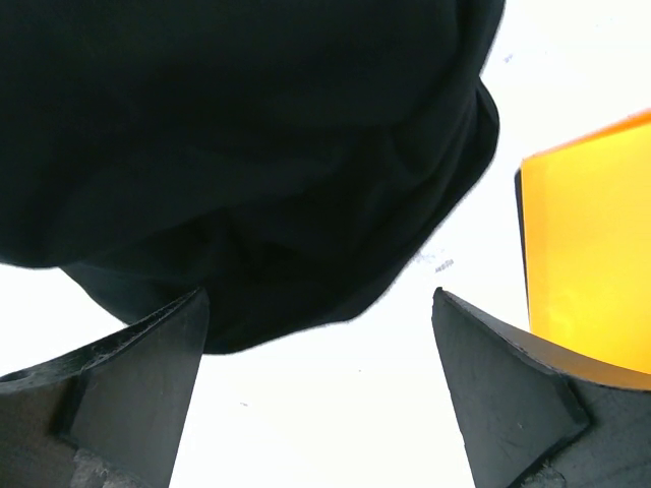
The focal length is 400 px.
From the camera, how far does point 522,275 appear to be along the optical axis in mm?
272

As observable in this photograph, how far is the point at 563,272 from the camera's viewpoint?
273 millimetres

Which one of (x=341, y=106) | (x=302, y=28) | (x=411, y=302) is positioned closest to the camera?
(x=302, y=28)

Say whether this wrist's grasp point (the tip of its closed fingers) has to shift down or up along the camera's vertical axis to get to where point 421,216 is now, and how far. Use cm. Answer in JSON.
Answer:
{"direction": "up", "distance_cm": 3.2}

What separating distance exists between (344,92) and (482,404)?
0.097 metres

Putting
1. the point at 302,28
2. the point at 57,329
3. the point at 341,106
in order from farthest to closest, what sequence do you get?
1. the point at 57,329
2. the point at 341,106
3. the point at 302,28

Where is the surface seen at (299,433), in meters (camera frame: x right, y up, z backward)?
(-0.018, -0.143, -0.301)

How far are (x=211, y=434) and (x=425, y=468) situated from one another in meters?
0.205

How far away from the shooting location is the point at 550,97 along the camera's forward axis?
0.214m

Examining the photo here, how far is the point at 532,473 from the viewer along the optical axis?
0.080m

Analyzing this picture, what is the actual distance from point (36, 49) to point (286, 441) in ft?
0.966

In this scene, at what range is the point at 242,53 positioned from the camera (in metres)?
0.100

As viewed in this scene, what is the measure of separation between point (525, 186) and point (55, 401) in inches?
9.62

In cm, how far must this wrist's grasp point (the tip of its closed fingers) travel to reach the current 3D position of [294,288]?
1.4

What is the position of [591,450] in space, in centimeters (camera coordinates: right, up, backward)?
(4.3, -3.3, -6.3)

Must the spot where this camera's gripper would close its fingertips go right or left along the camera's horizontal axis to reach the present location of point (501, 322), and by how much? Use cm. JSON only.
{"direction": "right", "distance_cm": 5.1}

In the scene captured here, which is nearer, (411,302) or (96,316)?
(96,316)

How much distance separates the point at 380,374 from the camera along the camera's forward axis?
0.949ft

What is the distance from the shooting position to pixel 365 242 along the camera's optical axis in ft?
0.527

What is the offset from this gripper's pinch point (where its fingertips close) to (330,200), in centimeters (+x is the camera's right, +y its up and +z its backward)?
(0.4, 3.8, -0.5)

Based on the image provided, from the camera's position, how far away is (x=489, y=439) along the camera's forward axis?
10.0 centimetres

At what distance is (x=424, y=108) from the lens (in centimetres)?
13.3

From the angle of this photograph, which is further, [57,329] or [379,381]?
[379,381]

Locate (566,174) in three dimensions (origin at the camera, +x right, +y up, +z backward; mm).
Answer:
(144, 42, -234)

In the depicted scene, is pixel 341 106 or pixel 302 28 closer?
pixel 302 28

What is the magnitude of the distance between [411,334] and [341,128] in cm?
18.4

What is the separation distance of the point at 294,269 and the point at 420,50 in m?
0.090
